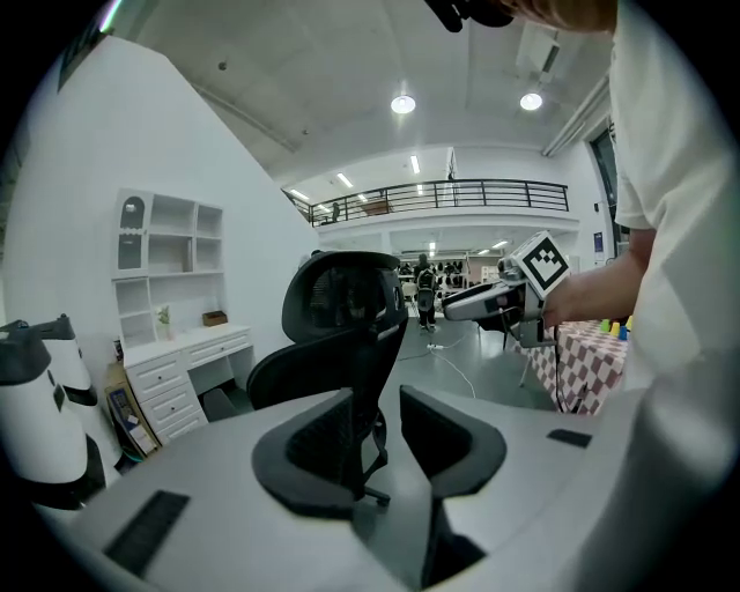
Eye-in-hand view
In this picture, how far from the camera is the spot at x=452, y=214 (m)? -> 3.98 m
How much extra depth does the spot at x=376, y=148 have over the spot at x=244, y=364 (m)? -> 2.96 m
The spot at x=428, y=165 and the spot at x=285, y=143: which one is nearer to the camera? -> The spot at x=285, y=143
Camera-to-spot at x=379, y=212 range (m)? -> 4.93 m
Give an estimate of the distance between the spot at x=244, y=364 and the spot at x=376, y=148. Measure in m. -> 6.15 m
